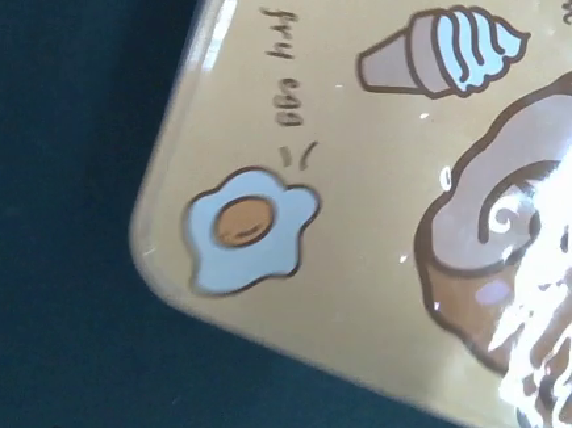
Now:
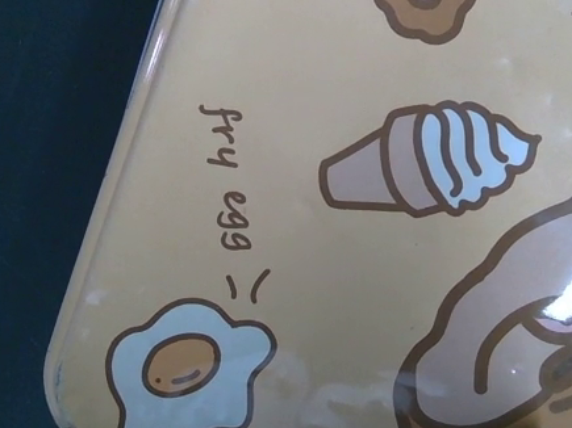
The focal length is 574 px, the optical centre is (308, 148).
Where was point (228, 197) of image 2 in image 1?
[283, 83]
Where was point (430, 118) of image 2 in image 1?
[444, 19]
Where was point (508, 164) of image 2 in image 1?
[504, 56]
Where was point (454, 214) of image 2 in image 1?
[462, 96]
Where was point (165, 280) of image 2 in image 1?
[232, 151]
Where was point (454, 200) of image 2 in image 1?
[462, 84]
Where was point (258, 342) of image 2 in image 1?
[306, 201]
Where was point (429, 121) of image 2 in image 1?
[443, 21]
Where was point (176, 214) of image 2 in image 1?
[242, 97]
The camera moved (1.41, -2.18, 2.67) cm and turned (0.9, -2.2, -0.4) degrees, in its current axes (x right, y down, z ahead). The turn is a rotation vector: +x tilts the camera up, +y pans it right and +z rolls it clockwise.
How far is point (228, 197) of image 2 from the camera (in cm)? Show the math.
In image 1: (283, 83)
Lens distortion: small
Corrected for the turn = (283, 83) rotated by (-0.9, 2.2, 0.4) degrees = (306, 92)
Disparity in y = 92 - 197 = -105 px
Pixels from centre = 92 - 148 = -56 px
Depth = (focal length * move down - pixels from centre * move ahead) / disparity = (574 * (-2.18) - (-56) * 2.67) / (-105) = (-1251.32 - (-149.52)) / (-105) = -1101.8 / (-105) = 10.5 cm
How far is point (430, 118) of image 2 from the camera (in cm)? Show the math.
In image 1: (444, 19)
Lens distortion: small
Corrected for the turn = (444, 19) rotated by (-0.9, 2.2, 0.4) degrees = (468, 28)
Disparity in y = 28 - 118 = -90 px
Pixels from centre = 28 - 148 = -120 px
Depth = (focal length * move down - pixels from centre * move ahead) / disparity = (574 * (-2.18) - (-120) * 2.67) / (-90) = (-1251.32 - (-320.4)) / (-90) = -930.92 / (-90) = 10.3 cm
